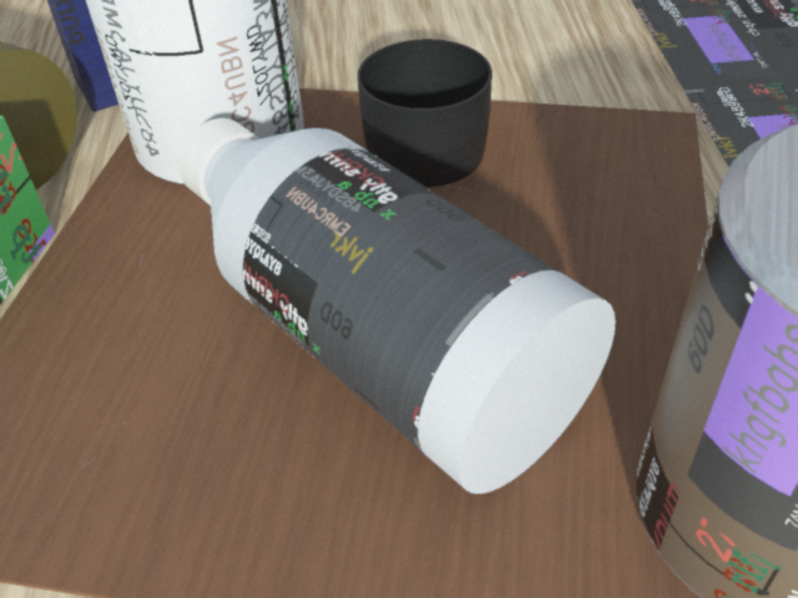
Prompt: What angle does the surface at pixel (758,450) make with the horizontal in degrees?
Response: 90 deg

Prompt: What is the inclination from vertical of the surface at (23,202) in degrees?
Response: 0 deg

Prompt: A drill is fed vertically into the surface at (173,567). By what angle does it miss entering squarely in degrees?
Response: 0 deg

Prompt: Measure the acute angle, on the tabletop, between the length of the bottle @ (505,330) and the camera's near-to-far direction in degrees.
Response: 40 deg

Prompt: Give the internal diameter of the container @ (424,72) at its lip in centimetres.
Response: 5.1 cm

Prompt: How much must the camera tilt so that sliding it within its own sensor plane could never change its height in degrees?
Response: 44 deg

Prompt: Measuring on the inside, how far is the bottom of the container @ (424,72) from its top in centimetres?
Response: 3.3 cm

